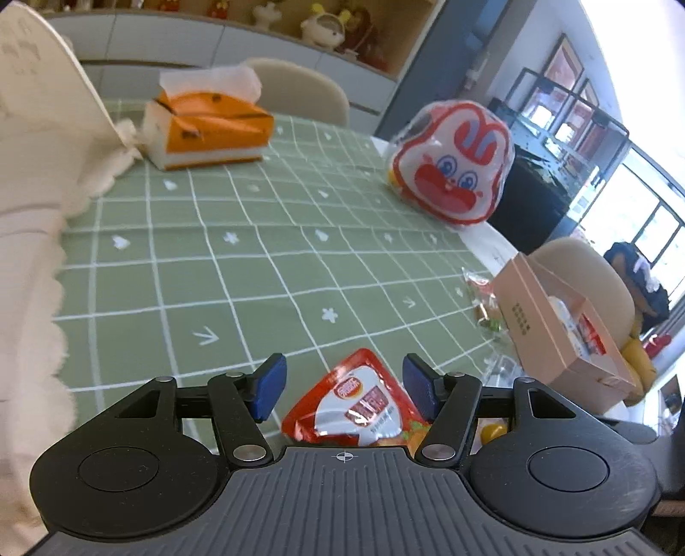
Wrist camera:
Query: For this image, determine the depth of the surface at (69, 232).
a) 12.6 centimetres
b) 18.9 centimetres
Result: b)
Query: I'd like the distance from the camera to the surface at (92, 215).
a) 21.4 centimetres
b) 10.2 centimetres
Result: a)
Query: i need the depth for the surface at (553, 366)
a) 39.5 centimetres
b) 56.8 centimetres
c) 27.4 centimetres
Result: c)
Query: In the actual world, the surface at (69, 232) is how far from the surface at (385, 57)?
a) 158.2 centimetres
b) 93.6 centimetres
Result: a)
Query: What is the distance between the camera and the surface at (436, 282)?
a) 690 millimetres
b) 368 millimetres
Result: b)
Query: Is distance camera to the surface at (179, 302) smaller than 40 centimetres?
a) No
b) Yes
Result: b)
